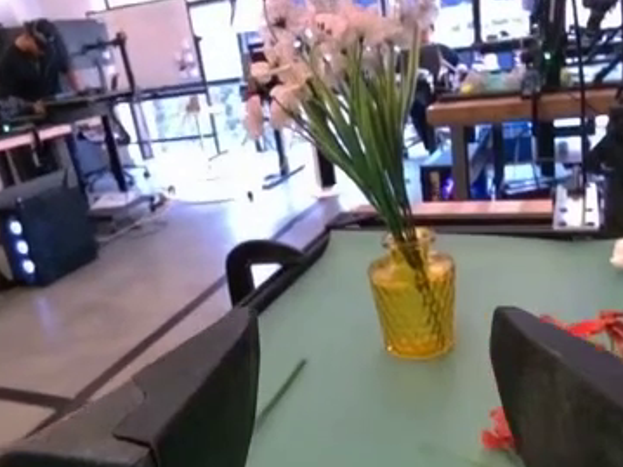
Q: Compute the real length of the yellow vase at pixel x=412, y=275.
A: 9.8 centimeters
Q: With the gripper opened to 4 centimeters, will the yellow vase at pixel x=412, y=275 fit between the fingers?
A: no
